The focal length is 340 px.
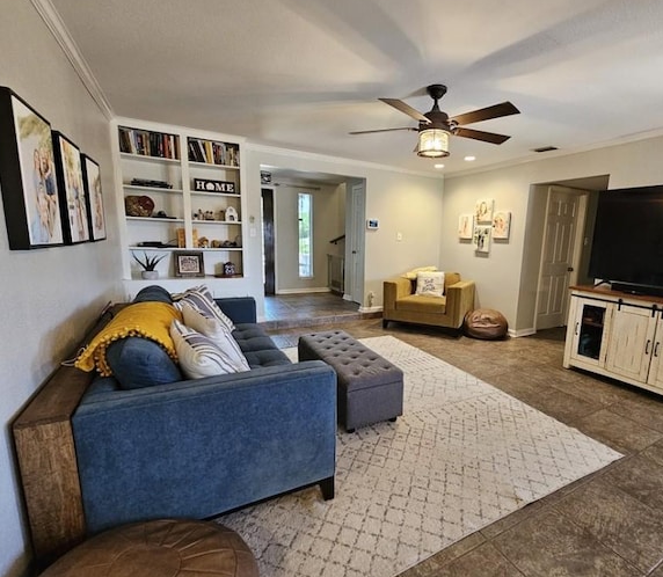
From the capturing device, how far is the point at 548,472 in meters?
1.89

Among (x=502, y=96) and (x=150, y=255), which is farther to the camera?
(x=150, y=255)

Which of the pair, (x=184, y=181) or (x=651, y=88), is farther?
(x=184, y=181)

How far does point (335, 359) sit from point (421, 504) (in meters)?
1.04

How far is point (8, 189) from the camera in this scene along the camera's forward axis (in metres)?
1.16

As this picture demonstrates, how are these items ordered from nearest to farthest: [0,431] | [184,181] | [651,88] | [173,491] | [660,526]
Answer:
[0,431], [173,491], [660,526], [651,88], [184,181]

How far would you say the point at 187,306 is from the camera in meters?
2.11

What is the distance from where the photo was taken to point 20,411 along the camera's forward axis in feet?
3.77

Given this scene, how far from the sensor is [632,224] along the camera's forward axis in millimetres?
3071

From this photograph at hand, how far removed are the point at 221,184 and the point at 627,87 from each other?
3.71 meters

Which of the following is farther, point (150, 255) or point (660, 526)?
point (150, 255)

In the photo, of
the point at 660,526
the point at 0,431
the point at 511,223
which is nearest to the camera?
the point at 0,431

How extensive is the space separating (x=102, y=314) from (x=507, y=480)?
9.02ft

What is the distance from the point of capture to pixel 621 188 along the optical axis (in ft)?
11.4

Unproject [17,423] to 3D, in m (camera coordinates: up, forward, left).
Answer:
(-0.43, 1.08, 1.00)

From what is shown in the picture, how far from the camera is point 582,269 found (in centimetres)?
509

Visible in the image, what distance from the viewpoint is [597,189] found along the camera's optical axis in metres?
4.80

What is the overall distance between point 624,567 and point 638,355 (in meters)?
2.15

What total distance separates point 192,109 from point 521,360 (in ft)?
13.3

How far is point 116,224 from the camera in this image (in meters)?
3.36

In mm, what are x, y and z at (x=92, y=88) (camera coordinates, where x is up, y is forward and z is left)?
(1455, 2546, 1747)

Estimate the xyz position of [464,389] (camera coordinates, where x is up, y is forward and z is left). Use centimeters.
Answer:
(-88, 291, -115)

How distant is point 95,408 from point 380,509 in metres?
1.33
